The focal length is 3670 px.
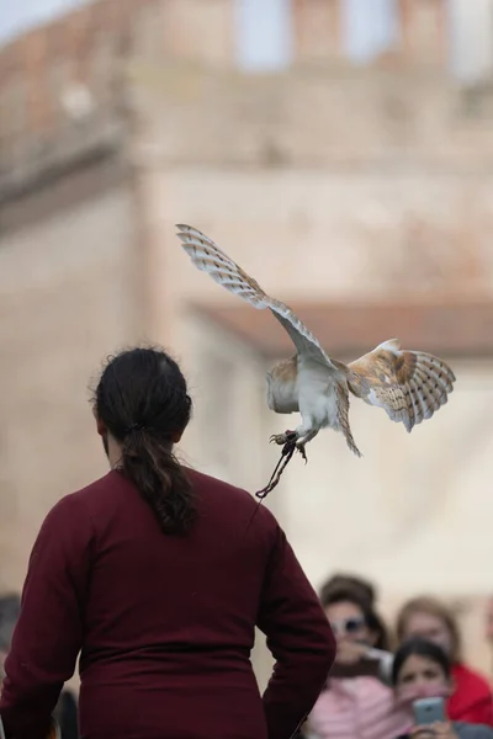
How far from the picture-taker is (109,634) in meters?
6.15

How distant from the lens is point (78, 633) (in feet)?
20.3

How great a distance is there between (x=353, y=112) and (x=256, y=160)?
1.11 m

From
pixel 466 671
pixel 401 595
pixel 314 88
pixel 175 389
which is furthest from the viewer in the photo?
pixel 314 88

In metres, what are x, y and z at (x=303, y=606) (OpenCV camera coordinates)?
(0.10, 0.43, 6.64)

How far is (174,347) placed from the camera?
27266 mm

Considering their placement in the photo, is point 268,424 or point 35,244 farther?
point 35,244

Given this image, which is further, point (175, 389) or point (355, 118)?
point (355, 118)

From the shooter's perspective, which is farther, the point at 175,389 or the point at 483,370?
the point at 483,370

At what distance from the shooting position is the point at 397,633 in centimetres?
1325

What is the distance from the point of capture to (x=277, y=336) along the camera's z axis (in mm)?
25047

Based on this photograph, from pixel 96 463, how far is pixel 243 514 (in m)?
22.4

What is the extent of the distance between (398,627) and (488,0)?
2114 cm

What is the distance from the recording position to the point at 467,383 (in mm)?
24594

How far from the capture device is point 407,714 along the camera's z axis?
10.4 meters

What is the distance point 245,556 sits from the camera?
6379 millimetres

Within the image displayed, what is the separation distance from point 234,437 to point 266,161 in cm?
443

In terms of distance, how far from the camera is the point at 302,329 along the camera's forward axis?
6.40 meters

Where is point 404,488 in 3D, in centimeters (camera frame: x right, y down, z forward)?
(109, 82, 2517)

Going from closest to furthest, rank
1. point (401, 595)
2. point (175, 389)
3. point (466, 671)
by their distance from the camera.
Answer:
point (175, 389), point (466, 671), point (401, 595)

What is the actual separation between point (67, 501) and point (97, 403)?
0.30 meters

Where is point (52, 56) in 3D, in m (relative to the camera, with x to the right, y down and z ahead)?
(-2.01, -3.24, 37.91)

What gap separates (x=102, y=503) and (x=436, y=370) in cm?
131
